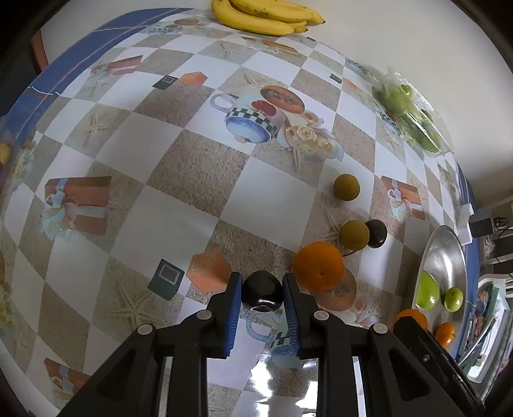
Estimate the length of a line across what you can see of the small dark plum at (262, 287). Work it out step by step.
Physical span: about 2.7 cm
Edge pixels: (262, 270), (262, 312)
Span in pixels = 312 - 270 = 42 px
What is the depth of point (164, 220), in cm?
13.4
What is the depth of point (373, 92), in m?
0.259
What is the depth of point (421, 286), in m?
0.158
